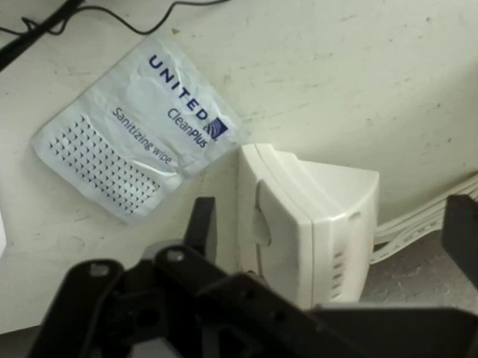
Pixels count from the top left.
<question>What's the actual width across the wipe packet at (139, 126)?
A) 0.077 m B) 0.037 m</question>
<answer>A</answer>
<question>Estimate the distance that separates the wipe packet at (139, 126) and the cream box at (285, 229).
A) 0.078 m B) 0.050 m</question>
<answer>A</answer>
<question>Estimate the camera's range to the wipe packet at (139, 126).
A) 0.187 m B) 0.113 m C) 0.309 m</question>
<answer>A</answer>
